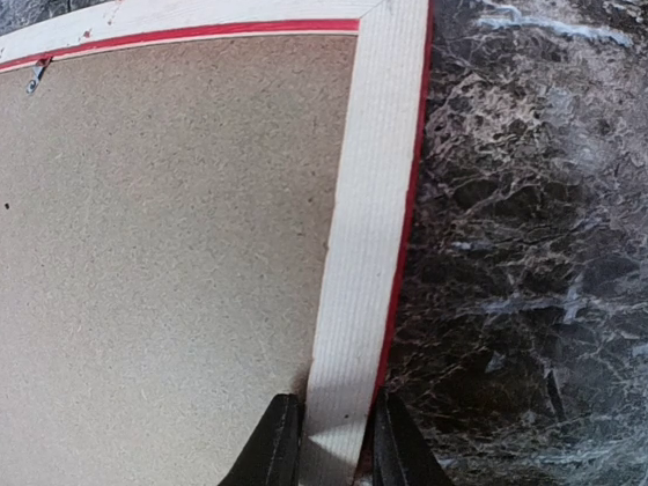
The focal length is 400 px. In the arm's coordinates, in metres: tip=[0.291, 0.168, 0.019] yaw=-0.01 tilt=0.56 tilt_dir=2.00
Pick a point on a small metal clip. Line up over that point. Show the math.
Small metal clip: at (42, 64)
Where the gripper would land: (335, 410)
Error right in the image: about -0.129 m
Error up in the image: about 0.117 m
Image right, in the arm's axes = (cos(yaw), sin(yaw)) = (cos(-0.01), sin(-0.01)) = (1.000, -0.010)
Image up, in the arm's axes = (-sin(yaw), cos(yaw)) = (0.010, 1.000)
Move = error right * image right + error up * image up = -0.129 * (1.000, -0.010) + 0.117 * (0.010, 1.000) = (-0.128, 0.118) m
Target = tip + move = (0.291, 0.168) + (-0.128, 0.118) = (0.163, 0.286) m
Distance to move = sqrt((-0.128)^2 + 0.118^2) = 0.174 m
Lined up before the move (within 0.02 m)? 0.174 >= 0.02, so no
